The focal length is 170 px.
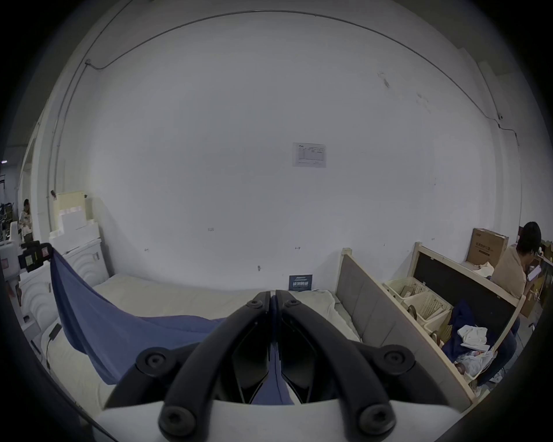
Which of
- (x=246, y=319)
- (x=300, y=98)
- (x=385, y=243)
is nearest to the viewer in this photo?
(x=246, y=319)

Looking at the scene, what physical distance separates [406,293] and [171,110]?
2611 mm

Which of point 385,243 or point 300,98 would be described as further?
point 385,243

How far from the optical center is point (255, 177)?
3.418 ft

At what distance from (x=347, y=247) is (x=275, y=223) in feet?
1.864

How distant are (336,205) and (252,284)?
83.9 cm

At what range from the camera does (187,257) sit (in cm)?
112.8

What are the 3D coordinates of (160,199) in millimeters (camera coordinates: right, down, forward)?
(-869, -163, 1042)

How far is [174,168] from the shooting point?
1.004 meters

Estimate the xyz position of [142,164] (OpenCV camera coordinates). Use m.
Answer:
(-1.068, -0.448, 0.981)

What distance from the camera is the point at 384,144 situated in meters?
1.007

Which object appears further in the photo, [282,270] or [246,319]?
[282,270]

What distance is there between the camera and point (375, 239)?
1146 millimetres

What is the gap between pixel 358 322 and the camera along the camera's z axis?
0.694 meters

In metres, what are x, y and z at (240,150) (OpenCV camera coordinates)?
(-0.236, -0.461, 1.003)

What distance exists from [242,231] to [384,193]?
3.599ft

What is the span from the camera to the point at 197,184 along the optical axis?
40.74 inches

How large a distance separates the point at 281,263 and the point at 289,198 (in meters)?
0.461

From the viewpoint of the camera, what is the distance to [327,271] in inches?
46.51

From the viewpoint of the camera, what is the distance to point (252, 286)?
1185 millimetres

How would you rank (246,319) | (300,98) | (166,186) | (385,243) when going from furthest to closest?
(385,243) > (166,186) > (300,98) > (246,319)

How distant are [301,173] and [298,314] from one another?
41.15 inches

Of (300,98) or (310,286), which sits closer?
(300,98)
